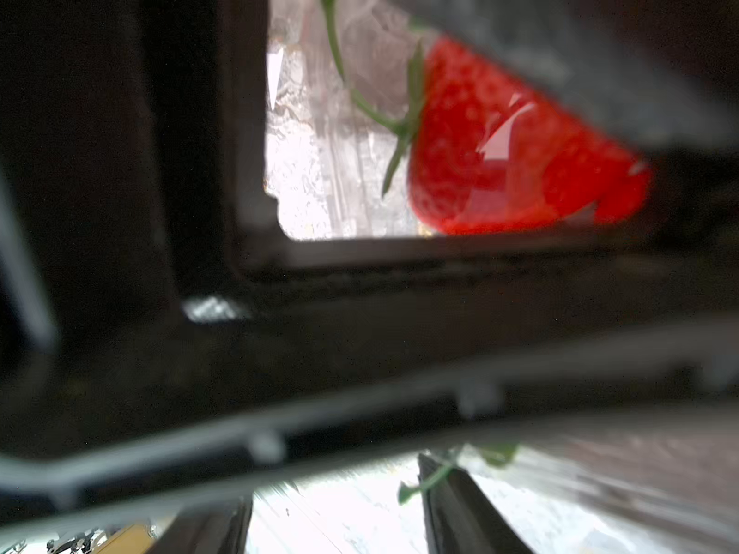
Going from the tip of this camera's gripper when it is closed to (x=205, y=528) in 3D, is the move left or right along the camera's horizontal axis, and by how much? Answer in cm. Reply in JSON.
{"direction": "left", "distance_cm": 2.3}

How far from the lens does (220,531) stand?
5.8 centimetres

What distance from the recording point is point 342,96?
0.106 metres

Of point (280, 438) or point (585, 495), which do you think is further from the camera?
point (585, 495)

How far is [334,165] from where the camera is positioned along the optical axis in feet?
0.379

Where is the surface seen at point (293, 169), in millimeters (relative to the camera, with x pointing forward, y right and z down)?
(128, -33, -42)

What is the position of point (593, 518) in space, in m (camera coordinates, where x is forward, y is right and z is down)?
(0.098, 0.064, 0.065)

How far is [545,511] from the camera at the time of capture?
0.347 feet

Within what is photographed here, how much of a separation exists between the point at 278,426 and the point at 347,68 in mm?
110

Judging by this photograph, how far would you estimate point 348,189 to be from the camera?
115 millimetres

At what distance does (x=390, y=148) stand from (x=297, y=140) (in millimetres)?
43

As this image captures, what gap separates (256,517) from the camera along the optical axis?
0.069 metres

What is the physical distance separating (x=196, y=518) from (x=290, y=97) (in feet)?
0.411

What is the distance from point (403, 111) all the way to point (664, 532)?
0.127m

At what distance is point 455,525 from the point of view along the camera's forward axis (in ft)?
0.245

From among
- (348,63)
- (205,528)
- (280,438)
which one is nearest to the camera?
(280,438)

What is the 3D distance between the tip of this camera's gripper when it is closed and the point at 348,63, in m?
0.115

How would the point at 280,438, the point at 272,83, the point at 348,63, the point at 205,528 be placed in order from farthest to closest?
the point at 272,83
the point at 348,63
the point at 205,528
the point at 280,438

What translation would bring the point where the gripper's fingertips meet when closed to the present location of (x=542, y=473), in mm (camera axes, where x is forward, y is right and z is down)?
(7, 62, 7)

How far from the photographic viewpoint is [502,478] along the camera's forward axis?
0.365ft

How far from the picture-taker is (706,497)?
0.082m

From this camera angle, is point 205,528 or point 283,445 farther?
point 205,528

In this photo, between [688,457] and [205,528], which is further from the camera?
[688,457]

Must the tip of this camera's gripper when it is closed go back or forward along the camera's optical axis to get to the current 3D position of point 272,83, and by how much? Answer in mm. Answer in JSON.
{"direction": "forward", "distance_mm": 26}

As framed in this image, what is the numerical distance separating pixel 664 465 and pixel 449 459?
0.171ft

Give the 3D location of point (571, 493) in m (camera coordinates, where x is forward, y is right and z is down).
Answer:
(0.099, 0.059, 0.060)
